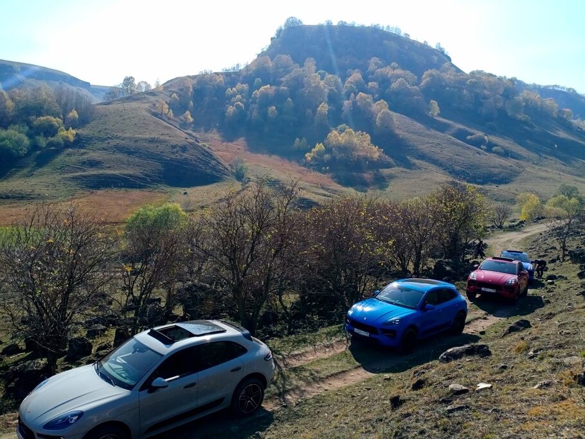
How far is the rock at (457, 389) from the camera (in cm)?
621.3
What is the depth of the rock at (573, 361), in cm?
651.6
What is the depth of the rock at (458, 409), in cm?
564.8
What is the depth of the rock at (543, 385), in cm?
583.2
